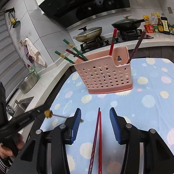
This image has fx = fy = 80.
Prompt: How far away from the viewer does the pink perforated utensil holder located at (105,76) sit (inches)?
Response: 10.4 inches

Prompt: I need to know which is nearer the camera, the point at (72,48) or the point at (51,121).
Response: the point at (72,48)

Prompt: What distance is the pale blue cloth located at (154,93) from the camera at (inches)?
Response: 8.1 inches

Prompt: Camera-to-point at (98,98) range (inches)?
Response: 12.2 inches

